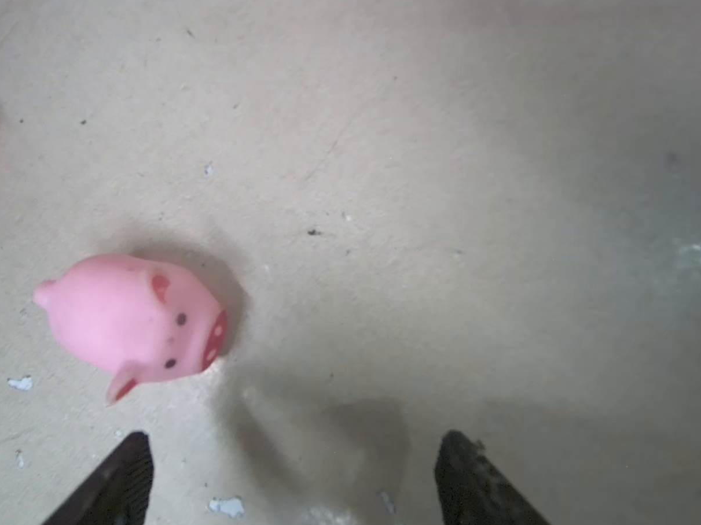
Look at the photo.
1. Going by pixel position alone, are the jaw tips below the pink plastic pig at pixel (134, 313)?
yes
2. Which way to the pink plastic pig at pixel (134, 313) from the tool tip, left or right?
left
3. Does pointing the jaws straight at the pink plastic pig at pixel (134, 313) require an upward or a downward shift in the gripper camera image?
up
